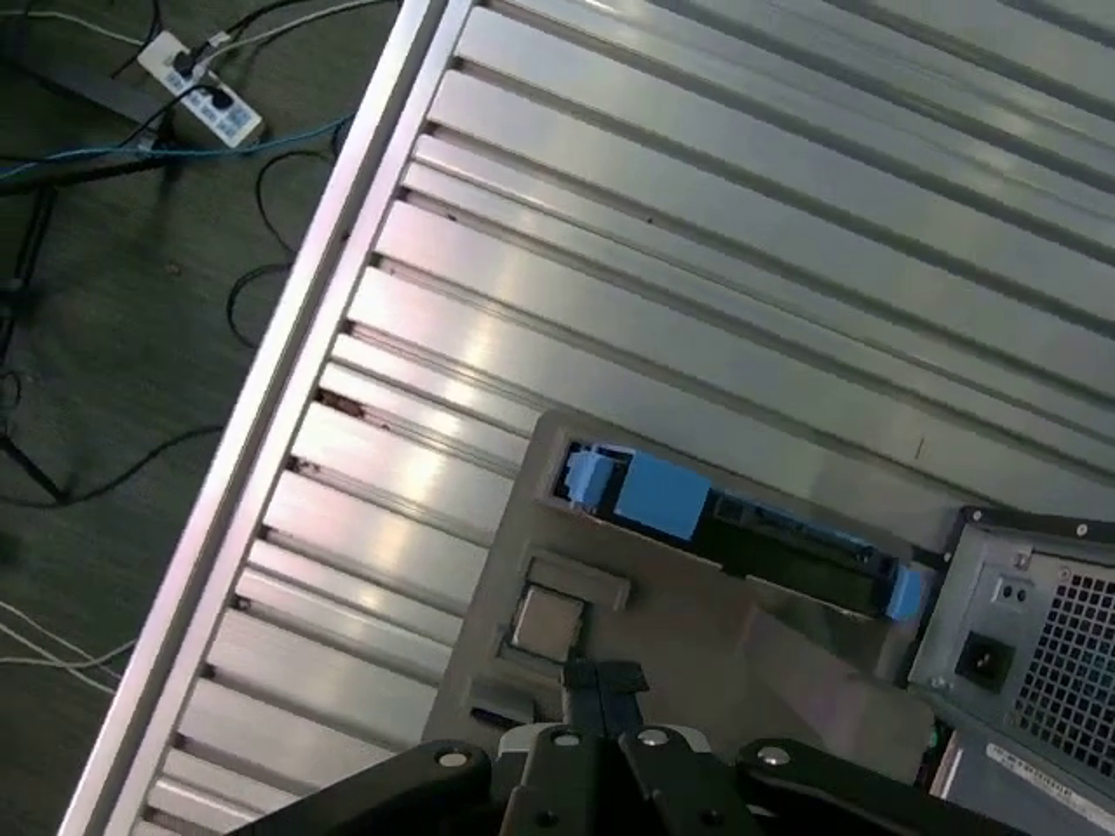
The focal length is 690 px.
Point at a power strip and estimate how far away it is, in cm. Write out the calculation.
Pixel: (234, 122)
Edges: (151, 44), (251, 138)
Span in pixels = √((251 - 151)² + (138 - 44)²) = 137 px
Actual span ≈ 24.1 cm
Distance = focal length · actual span / span in pixels = 690 · 24.1 / 137 = 121.4 cm
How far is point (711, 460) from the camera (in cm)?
37.9
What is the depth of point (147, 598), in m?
1.19
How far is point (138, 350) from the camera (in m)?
1.20
